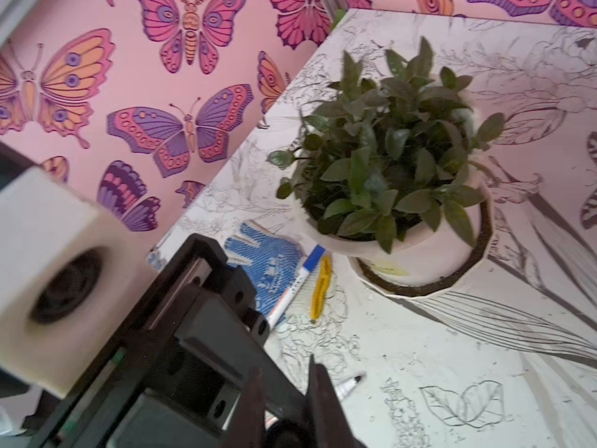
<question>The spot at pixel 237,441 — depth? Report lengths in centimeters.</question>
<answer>about 6.9 centimeters</answer>
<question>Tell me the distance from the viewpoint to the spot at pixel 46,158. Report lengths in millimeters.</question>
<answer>about 541 millimeters</answer>
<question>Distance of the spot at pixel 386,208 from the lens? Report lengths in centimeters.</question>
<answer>about 18.9 centimeters</answer>
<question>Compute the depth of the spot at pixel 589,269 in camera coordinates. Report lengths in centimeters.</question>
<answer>about 28.2 centimeters</answer>
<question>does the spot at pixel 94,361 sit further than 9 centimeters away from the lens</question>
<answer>yep</answer>
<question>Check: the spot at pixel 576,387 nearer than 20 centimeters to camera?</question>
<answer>nope</answer>
